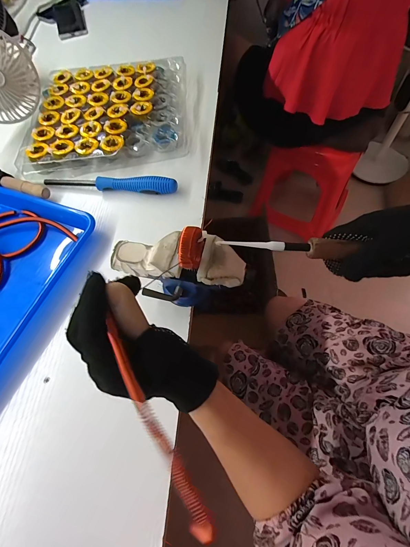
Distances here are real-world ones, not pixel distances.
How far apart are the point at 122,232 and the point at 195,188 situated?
5.53 inches

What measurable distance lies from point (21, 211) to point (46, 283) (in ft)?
0.498

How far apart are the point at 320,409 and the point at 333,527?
264 mm

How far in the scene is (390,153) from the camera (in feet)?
4.482

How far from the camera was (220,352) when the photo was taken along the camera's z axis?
2.135 feet

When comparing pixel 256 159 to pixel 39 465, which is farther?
pixel 256 159

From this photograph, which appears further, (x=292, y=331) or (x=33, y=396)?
(x=292, y=331)

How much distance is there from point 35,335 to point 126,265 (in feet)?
0.567

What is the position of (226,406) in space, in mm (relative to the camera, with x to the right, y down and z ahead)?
(20, 122, 252)

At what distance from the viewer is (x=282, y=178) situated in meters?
1.330

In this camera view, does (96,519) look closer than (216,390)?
No

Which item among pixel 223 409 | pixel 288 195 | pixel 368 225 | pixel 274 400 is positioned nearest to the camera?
pixel 223 409

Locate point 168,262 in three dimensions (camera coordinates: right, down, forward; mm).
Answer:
(-39, -12, 294)

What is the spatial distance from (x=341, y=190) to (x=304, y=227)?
7.84 inches

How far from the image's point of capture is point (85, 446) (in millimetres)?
338

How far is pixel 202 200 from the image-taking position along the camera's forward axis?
0.449 meters

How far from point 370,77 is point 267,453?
111.0 centimetres

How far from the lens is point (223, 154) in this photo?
1635 millimetres

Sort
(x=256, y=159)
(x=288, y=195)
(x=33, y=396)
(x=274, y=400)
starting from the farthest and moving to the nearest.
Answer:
(x=256, y=159) → (x=288, y=195) → (x=274, y=400) → (x=33, y=396)

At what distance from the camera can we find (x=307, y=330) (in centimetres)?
58.7

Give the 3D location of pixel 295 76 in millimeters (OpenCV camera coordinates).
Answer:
(253, -550, 770)

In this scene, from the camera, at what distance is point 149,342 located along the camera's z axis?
21.4 centimetres

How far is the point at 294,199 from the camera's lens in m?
1.395
